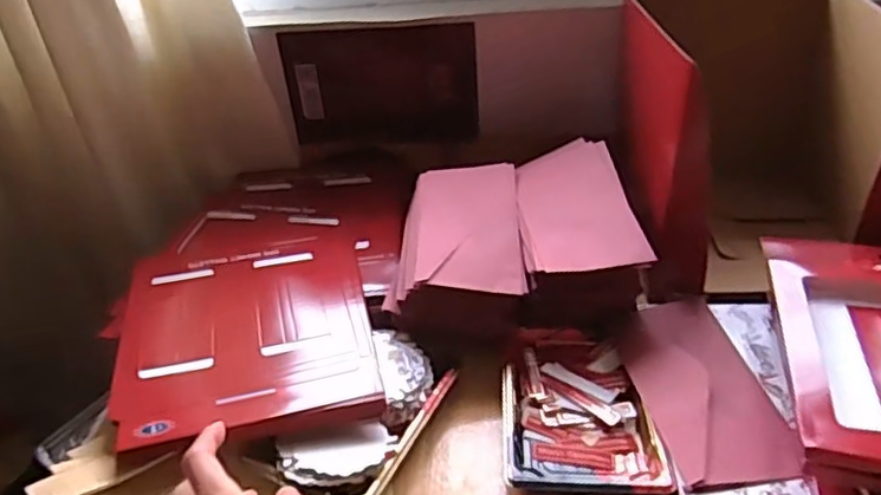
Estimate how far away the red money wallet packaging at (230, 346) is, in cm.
64.2
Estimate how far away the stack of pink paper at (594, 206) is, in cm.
66.9
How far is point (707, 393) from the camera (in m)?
0.54
